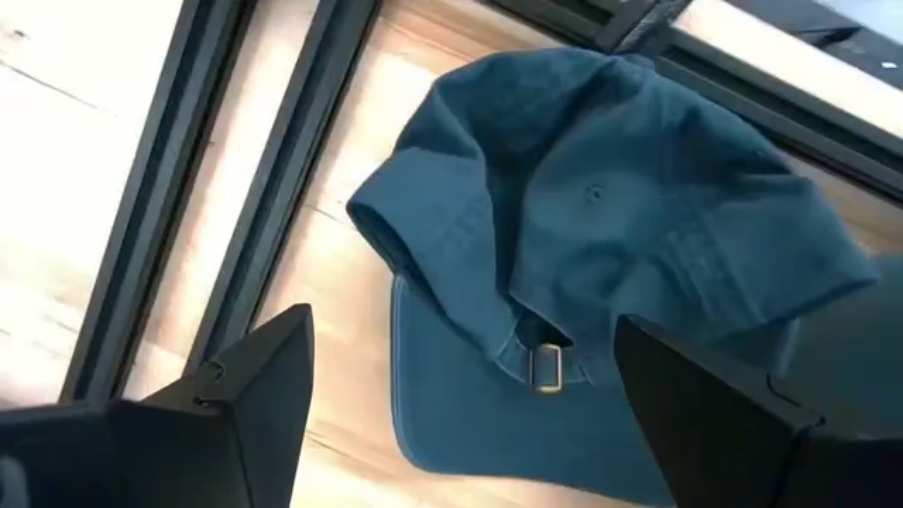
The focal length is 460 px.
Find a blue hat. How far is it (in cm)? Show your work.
Position in the image: (579, 199)
Edges: (405, 452), (722, 108)
Span in the image = √((722 - 405)² + (452 - 108)²) = 468 px
Physical span ≈ 20.7 cm
Depth = focal length × physical span / span in the image = 460 × 20.7 / 468 = 20.3 cm
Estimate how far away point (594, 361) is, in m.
0.21
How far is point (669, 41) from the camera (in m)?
0.20
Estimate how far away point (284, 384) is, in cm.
8.2
